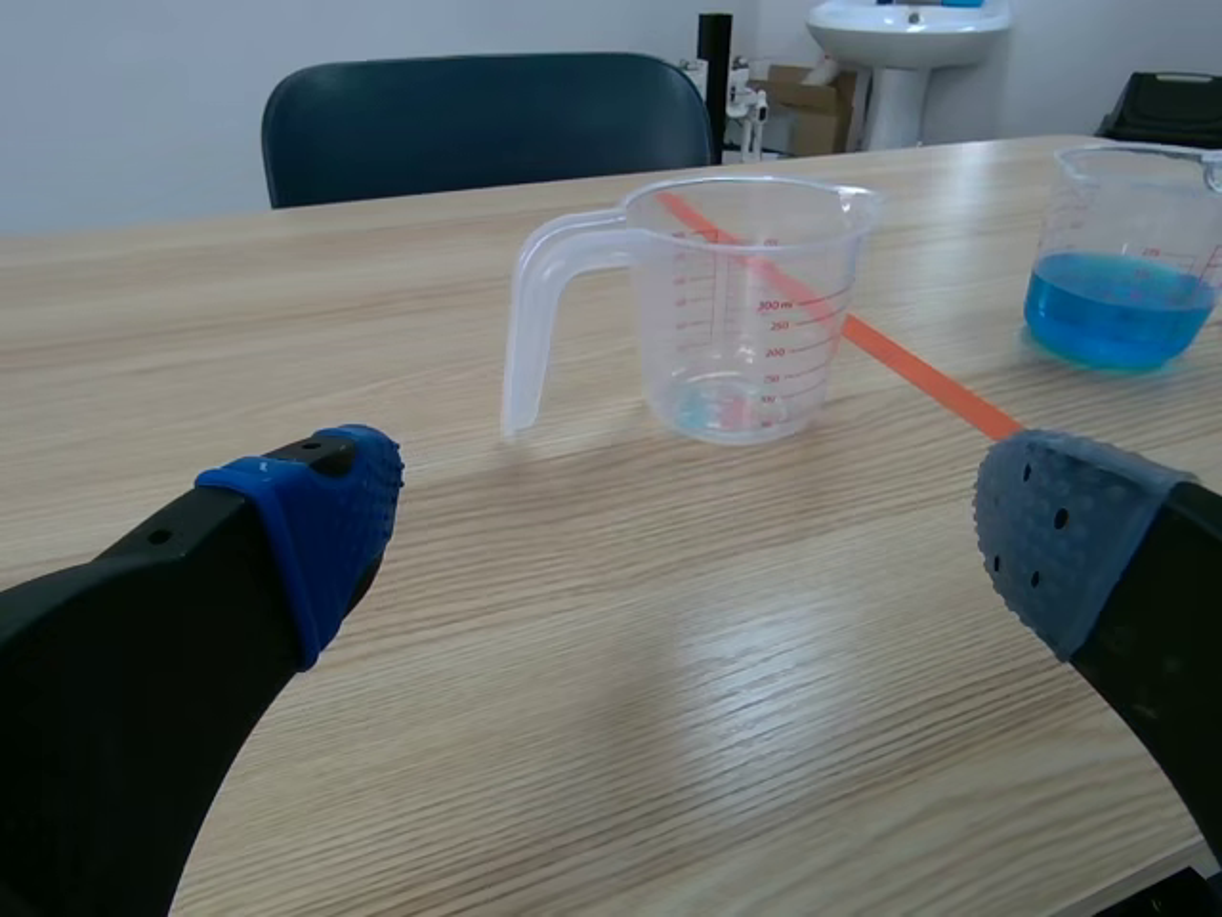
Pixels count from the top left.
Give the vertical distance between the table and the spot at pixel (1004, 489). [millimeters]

104 mm

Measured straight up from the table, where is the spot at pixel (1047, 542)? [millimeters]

103 mm

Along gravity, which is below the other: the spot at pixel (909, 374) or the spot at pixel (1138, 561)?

the spot at pixel (909, 374)

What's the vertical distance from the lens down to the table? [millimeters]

165 mm

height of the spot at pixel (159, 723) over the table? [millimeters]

105 mm

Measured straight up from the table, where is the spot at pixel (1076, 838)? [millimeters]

0 mm

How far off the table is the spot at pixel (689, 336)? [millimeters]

49 mm

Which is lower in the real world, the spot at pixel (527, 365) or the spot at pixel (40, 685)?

the spot at pixel (527, 365)

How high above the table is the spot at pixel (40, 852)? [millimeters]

107 mm

